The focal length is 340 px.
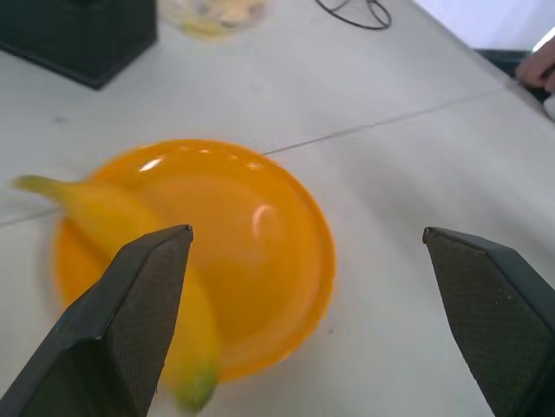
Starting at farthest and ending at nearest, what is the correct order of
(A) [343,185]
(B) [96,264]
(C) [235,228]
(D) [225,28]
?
(D) [225,28]
(A) [343,185]
(C) [235,228]
(B) [96,264]

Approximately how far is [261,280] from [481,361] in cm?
20.7

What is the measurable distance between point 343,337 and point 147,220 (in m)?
0.172

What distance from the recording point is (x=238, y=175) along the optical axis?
1.068 ft

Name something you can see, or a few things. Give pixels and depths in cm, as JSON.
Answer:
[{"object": "yellow-orange plate", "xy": [260, 260], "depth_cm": 28.3}]

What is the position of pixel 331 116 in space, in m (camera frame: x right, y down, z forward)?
(0.066, -0.118, 0.434)

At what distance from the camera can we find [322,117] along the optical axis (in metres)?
0.428

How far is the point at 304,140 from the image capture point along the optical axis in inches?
15.49

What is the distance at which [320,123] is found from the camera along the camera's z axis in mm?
419

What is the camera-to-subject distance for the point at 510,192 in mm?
432

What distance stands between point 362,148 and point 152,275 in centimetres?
36.9

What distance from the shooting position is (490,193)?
42.0cm

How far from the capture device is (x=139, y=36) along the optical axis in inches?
15.29

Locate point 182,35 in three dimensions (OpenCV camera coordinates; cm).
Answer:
(-13.1, -23.7, 46.0)

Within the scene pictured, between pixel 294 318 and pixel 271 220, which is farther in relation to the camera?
pixel 271 220

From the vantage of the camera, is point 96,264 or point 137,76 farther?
point 137,76

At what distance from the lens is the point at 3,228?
0.806 ft

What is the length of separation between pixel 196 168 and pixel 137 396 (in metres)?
0.266
